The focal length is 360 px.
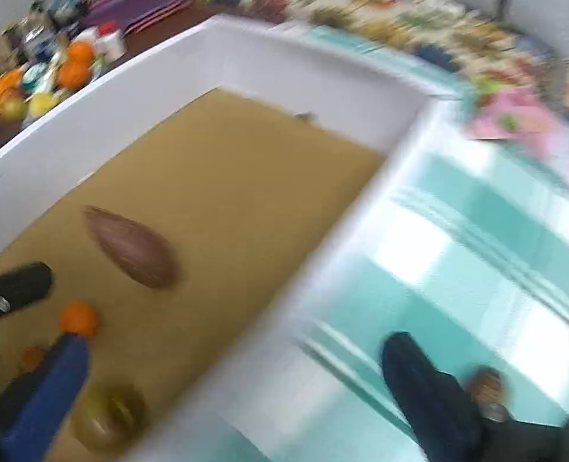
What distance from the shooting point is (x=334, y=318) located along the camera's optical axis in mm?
277

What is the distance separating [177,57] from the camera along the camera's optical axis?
0.381m

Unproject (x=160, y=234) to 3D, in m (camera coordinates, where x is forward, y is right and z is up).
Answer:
(0.315, -0.113, -0.003)

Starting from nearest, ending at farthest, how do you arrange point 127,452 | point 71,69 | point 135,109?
point 127,452
point 135,109
point 71,69

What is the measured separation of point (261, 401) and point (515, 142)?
0.422 meters

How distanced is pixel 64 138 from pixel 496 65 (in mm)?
898

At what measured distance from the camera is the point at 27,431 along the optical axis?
5.8 centimetres

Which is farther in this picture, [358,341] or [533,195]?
[533,195]

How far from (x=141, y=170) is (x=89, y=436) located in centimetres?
27.4

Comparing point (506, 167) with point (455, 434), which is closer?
point (455, 434)

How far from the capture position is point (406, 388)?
9.5 cm

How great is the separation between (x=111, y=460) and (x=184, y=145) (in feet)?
1.062

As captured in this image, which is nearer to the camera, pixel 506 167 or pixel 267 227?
pixel 267 227

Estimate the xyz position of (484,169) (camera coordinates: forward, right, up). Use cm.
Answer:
(37.9, 24.0, 7.2)

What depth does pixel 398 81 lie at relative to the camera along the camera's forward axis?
0.305 m

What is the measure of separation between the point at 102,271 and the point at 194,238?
3.52 inches

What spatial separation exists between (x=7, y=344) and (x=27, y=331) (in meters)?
0.026

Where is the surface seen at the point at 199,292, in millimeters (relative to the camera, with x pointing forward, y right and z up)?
(282, -68, -50)

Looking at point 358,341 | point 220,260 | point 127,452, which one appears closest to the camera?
point 127,452

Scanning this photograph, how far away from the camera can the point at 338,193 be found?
343 millimetres

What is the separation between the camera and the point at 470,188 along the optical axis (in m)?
0.360

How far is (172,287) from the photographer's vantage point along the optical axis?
0.933 ft

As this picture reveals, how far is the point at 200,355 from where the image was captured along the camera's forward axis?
252 mm
